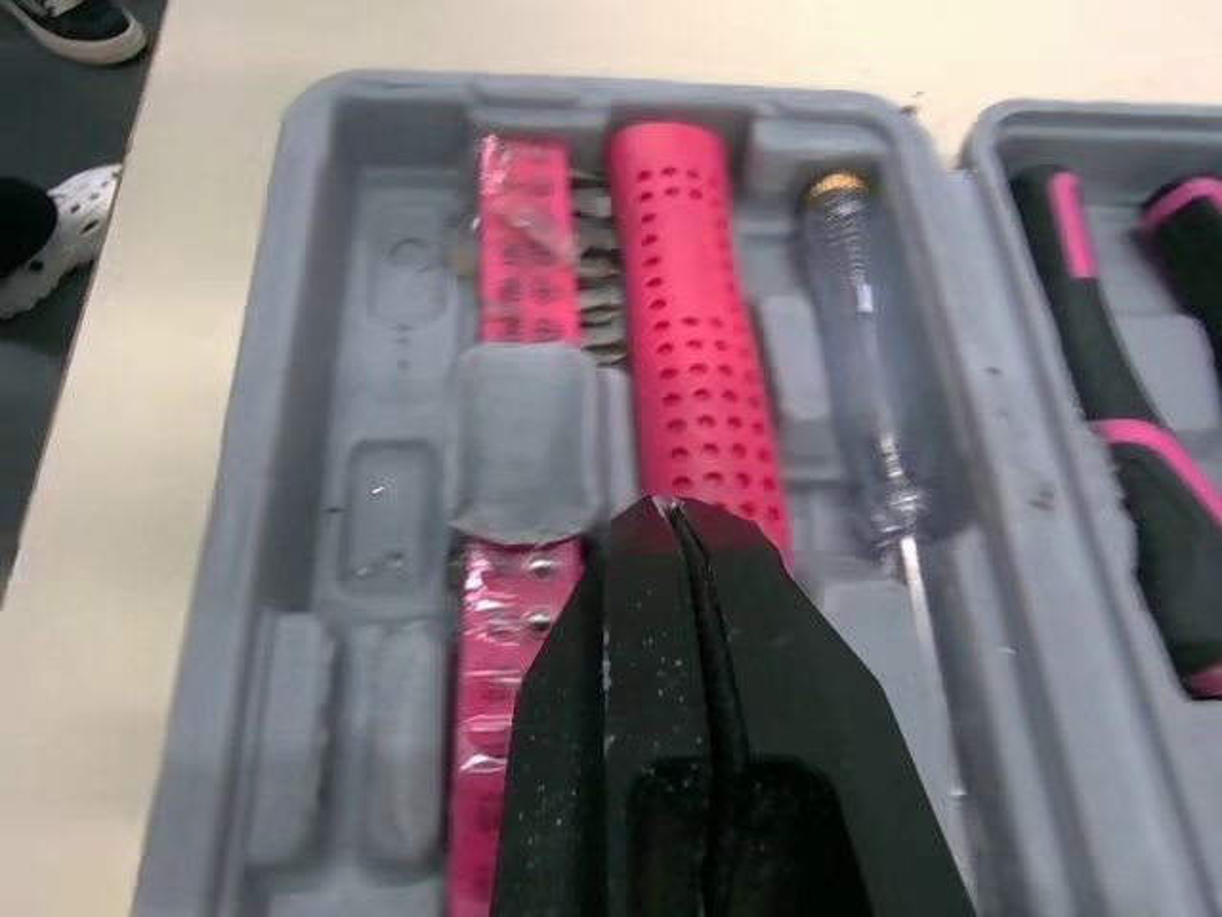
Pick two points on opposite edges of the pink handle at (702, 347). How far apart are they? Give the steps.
True size ≈ 2.1 cm
Endpoints: (632, 359), (754, 339)
Size in pixels = √((754 - 632)² + (359 - 339)²) = 124 px
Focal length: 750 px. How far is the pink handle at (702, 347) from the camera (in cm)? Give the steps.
Depth = focal length × true size / size in pixels = 750 × 2.1 / 124 = 12.7 cm
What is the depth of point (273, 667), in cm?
10.0
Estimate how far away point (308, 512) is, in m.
0.114
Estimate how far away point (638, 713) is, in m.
0.059
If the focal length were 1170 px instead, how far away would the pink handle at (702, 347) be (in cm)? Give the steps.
Depth = focal length × true size / size in pixels = 1170 × 2.1 / 124 = 19.8 cm
